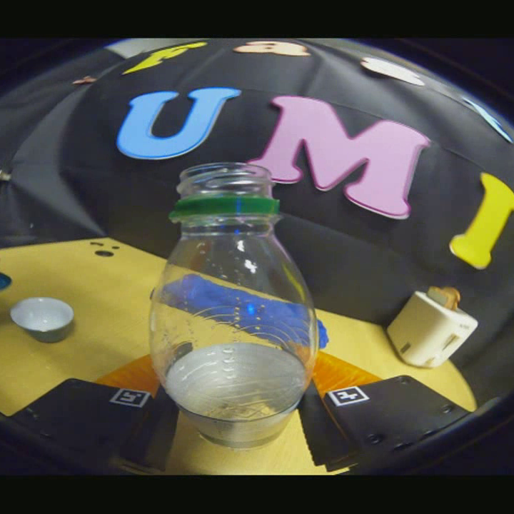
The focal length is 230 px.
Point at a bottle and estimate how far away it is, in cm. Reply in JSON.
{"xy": [232, 318], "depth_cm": 7.0}
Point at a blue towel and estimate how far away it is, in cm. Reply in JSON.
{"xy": [267, 318], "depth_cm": 7.2}
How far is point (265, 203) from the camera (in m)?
0.07
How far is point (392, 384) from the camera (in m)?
0.07
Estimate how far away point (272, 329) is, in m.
0.07
